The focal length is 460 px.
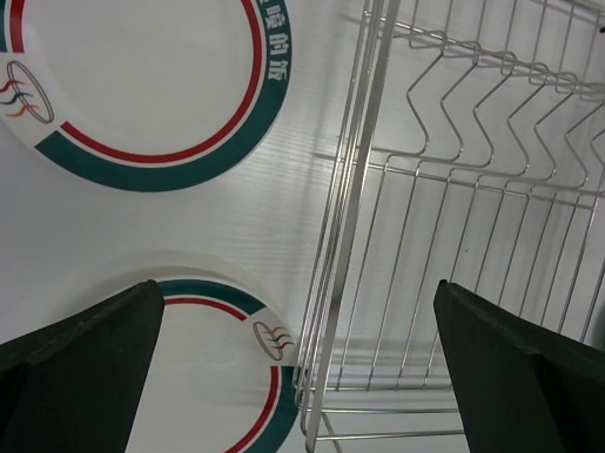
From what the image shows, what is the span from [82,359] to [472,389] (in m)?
0.091

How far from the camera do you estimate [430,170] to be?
404mm

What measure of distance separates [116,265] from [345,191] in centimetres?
18.5

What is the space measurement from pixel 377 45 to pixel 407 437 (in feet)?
1.209

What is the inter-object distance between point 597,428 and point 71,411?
3.75 inches

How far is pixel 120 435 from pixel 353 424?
0.354 meters

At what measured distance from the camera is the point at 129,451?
1.206ft

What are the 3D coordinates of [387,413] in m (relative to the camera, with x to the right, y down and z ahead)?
(0.082, 0.182, 0.440)

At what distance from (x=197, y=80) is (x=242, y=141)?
2.07 inches

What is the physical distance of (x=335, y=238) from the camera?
0.384m

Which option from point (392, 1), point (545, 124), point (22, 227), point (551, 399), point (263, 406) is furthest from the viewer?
point (545, 124)

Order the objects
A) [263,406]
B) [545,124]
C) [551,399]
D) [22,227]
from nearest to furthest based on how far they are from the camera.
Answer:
1. [551,399]
2. [22,227]
3. [263,406]
4. [545,124]

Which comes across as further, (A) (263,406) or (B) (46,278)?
(A) (263,406)

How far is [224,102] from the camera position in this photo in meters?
0.335

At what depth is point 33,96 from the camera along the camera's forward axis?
297mm

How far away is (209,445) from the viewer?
387 mm

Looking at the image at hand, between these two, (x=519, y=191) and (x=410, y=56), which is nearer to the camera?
(x=410, y=56)

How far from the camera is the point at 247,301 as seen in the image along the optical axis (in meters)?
0.365

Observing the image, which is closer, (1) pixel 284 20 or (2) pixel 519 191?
(1) pixel 284 20

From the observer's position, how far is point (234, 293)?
0.362 m

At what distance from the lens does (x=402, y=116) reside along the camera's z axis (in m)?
0.385

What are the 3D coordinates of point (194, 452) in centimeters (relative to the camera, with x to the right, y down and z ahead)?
(-9.1, 19.0, 38.4)

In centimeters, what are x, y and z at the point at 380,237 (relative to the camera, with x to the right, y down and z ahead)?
(6.8, 1.0, 40.2)
